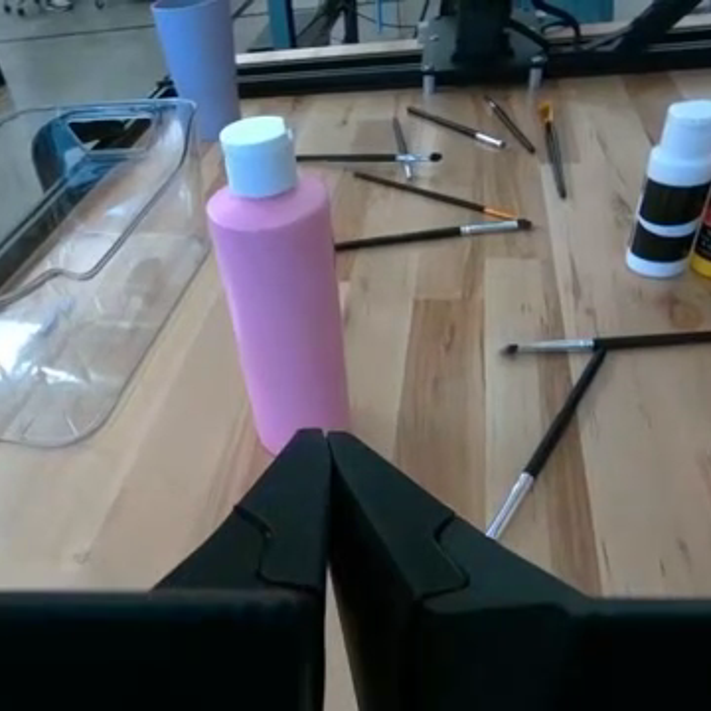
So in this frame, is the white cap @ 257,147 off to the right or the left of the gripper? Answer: Left
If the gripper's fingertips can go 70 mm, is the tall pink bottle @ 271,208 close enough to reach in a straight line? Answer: No
